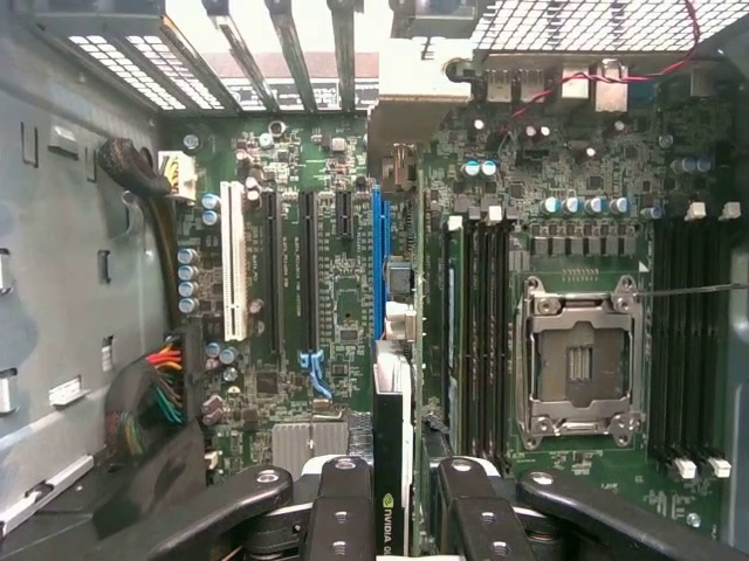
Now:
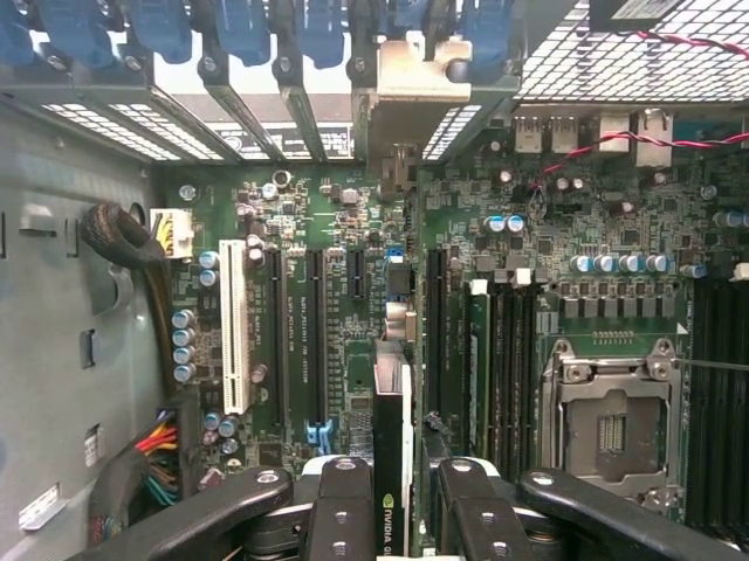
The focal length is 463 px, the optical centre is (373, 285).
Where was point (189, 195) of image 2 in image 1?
[192, 144]
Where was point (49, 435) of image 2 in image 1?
[73, 331]
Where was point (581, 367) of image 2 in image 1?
[550, 300]
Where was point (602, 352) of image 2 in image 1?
[570, 288]
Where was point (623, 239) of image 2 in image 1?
[588, 184]
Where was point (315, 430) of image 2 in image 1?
[307, 356]
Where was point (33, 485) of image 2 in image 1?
[60, 370]
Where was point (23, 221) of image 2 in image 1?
[52, 139]
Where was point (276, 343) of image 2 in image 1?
[272, 278]
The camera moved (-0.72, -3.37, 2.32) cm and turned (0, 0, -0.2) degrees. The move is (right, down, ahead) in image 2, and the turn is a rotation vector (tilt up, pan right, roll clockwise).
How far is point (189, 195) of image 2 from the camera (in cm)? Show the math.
Match in image 1: (192, 144)
Lens distortion: small
Without the rotation = (192, 144) rotated by (0, 0, 0.2) degrees = (192, 143)
Parallax in y = 143 - 195 = -52 px
Pixels from centre = 143 - 285 = -142 px
Depth = (focal length * move down - pixels from centre * move ahead) / parallax = (463 * (-3.37) - (-142) * 2.32) / (-52) = (-1560.31 - (-329.44)) / (-52) = -1230.87 / (-52) = 23.7 cm
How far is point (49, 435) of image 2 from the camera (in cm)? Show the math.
Match in image 1: (73, 331)
Lens distortion: small
Without the rotation = (73, 331) rotated by (0, 0, 0.2) degrees = (73, 330)
Parallax in y = 330 - 435 = -105 px
Pixels from centre = 330 - 285 = 45 px
Depth = (focal length * move down - pixels from centre * move ahead) / parallax = (463 * (-3.37) - 45 * 2.32) / (-105) = (-1560.31 - 104.4) / (-105) = -1664.71 / (-105) = 15.9 cm
